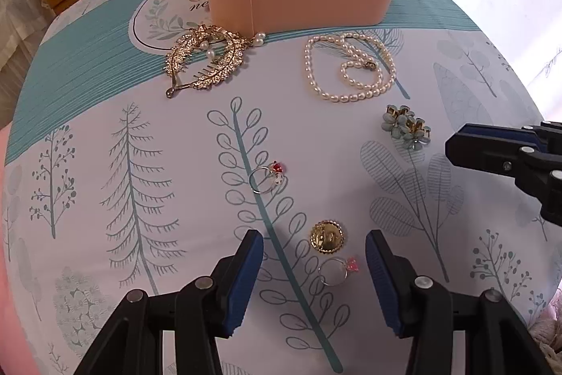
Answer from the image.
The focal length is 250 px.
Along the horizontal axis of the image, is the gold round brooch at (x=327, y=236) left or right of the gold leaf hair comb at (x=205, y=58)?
right

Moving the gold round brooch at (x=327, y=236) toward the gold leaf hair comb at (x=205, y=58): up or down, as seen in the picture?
up

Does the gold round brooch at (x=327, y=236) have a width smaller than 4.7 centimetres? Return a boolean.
true

